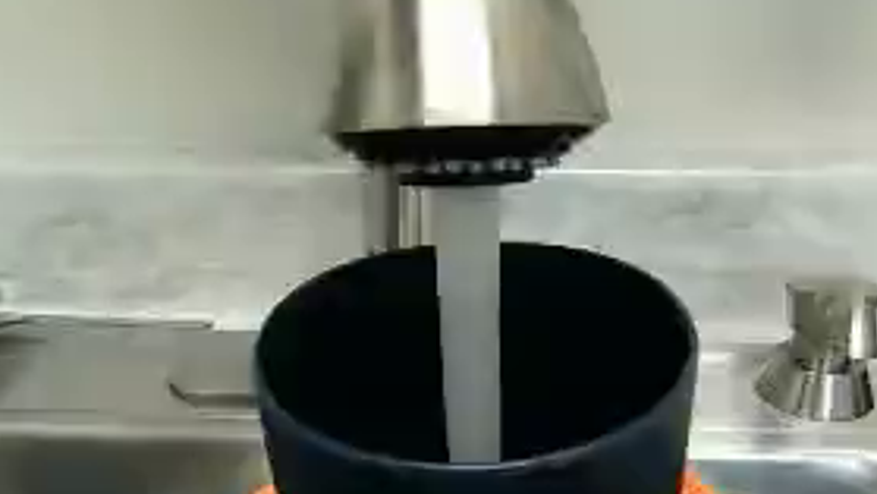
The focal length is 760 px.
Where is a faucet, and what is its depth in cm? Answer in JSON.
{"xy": [815, 372], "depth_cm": 35.3}
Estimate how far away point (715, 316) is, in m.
0.437
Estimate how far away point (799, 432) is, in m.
0.337
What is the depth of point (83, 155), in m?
0.453
